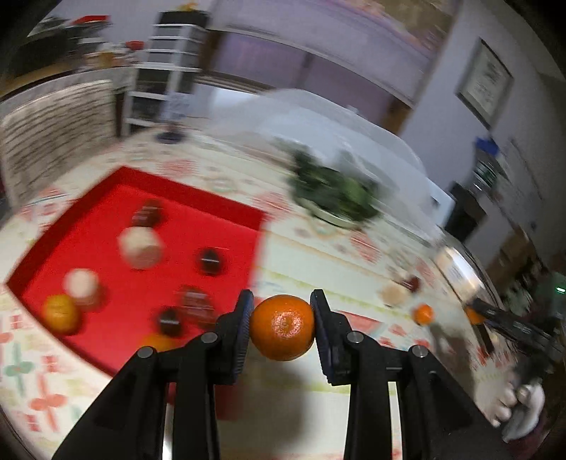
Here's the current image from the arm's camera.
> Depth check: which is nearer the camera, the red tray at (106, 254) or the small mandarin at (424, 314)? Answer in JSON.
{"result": "red tray"}
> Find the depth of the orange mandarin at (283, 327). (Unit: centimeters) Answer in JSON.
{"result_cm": 9.0}
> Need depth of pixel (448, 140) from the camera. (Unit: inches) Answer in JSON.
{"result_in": 45.7}
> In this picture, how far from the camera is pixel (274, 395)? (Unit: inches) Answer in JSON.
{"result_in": 5.9}
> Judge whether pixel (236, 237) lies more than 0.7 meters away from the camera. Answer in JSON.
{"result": false}
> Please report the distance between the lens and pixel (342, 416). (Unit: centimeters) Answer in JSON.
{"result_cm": 14.9}
